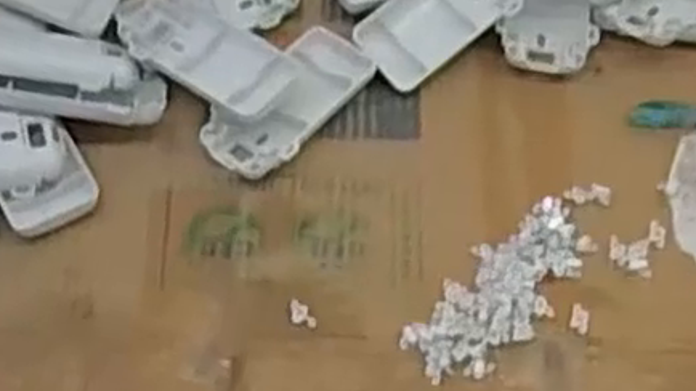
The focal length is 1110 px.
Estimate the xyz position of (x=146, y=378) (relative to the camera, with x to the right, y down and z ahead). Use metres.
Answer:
(-0.092, 0.084, 0.503)

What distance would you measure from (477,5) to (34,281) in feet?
0.869

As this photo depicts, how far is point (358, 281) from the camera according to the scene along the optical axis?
526 millimetres

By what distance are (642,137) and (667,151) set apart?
14 mm

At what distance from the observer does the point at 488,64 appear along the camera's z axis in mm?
586

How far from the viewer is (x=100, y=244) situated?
1.768ft

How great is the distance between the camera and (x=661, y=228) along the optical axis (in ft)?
1.775

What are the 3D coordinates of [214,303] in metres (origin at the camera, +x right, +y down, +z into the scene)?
(-0.064, 0.051, 0.521)

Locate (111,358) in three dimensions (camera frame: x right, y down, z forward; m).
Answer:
(-0.110, 0.076, 0.508)

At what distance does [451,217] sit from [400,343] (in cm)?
7.2

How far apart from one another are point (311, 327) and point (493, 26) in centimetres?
18.8

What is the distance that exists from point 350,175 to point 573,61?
13.2cm

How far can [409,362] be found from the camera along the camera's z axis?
0.504 m

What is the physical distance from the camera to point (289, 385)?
501mm

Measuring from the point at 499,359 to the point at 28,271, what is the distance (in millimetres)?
228

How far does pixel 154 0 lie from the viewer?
59.1 cm

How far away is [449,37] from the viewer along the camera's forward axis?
57.5cm

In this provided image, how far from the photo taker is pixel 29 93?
541mm
